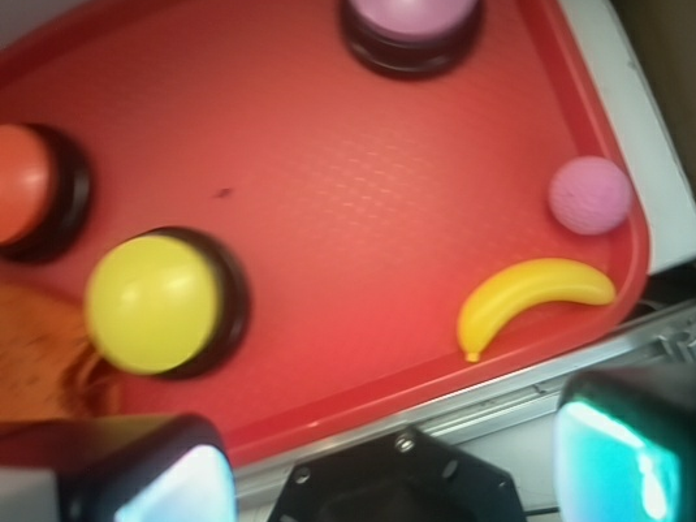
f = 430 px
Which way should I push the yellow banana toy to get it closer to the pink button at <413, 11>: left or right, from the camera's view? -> left
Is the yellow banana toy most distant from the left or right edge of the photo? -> left
